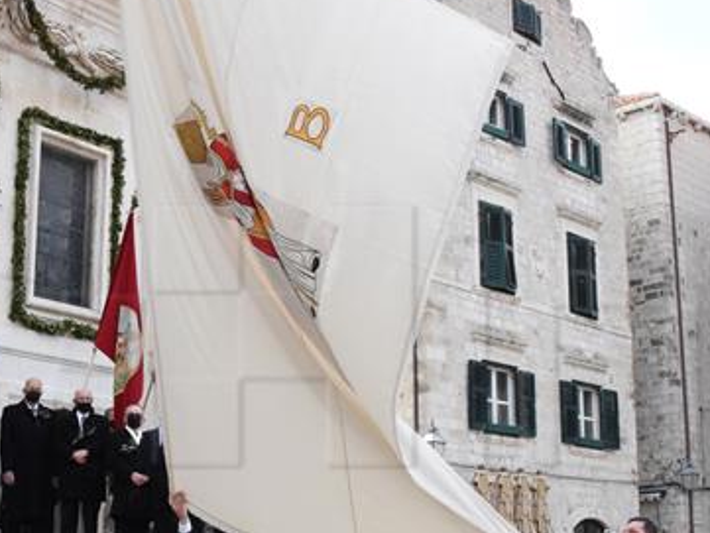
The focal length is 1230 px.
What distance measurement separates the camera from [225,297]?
448 cm

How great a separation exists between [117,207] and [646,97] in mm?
20547

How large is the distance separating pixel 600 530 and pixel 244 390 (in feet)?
81.9

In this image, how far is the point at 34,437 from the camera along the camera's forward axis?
1236cm

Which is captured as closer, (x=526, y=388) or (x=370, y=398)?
(x=370, y=398)

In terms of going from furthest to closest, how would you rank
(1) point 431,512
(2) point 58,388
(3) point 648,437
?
(3) point 648,437 > (2) point 58,388 > (1) point 431,512

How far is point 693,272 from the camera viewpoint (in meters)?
32.7

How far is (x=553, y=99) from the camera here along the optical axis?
29.0 m

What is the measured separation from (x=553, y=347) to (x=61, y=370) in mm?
14696

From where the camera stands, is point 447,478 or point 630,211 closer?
point 447,478

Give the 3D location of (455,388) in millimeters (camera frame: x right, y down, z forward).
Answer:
(1985, 2424, 24318)

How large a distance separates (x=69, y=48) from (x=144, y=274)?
40.0 ft

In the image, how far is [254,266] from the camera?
4.50 metres

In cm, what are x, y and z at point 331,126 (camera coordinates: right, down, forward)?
(-9, -52, 465)

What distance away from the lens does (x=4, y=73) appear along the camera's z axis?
15363 mm

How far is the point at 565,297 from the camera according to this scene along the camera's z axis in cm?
2807

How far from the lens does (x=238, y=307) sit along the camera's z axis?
4476 mm

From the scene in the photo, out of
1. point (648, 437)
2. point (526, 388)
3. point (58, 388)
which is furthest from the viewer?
point (648, 437)

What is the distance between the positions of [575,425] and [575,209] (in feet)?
16.7

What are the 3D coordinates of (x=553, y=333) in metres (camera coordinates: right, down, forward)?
(4.42, 1.50, 27.47)

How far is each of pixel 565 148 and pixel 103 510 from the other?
17.5 meters

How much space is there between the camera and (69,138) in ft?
52.1

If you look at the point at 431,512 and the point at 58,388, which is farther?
the point at 58,388
